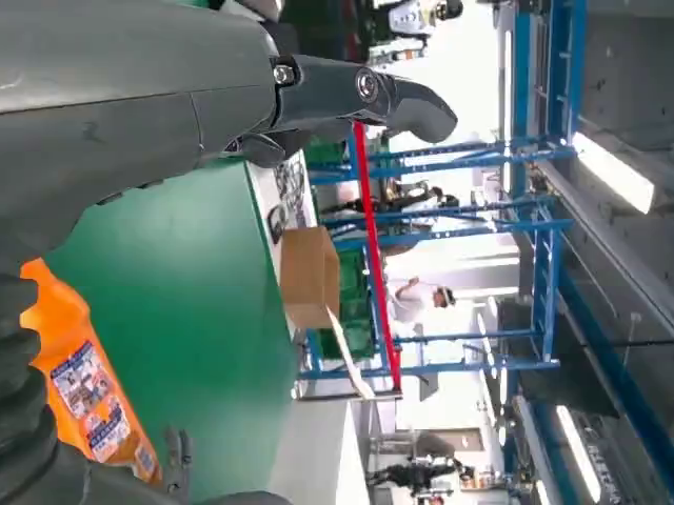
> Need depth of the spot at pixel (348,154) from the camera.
3.06 meters from the camera.
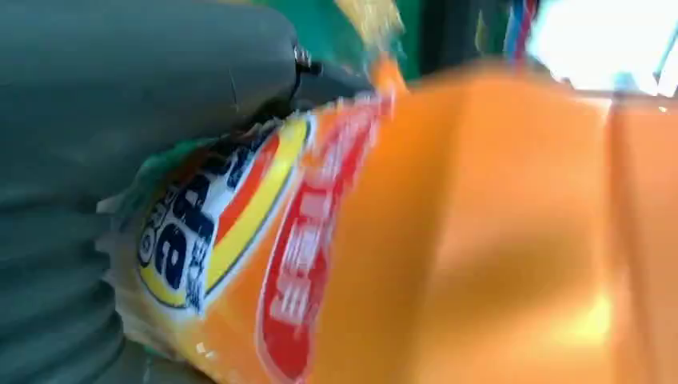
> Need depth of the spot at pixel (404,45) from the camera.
0.71 meters from the camera.
